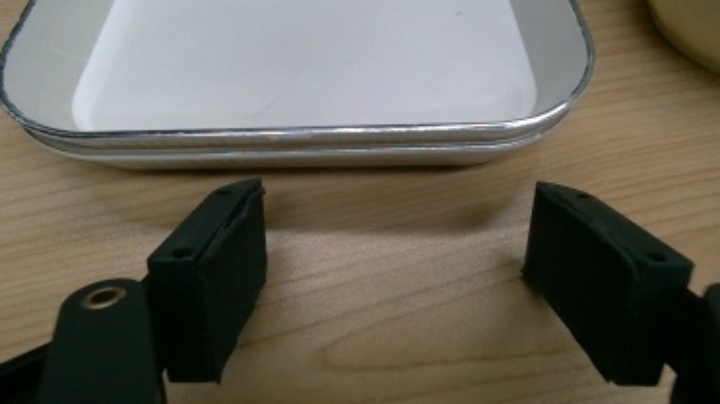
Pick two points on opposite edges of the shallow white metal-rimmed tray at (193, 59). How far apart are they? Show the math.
True size ≈ 15.0 cm
Edges: (0, 59), (592, 59)
Size in the image = 592 - 0 = 592 px
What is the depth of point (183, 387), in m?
0.090
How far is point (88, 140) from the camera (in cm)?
9.3
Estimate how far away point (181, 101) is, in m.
0.127
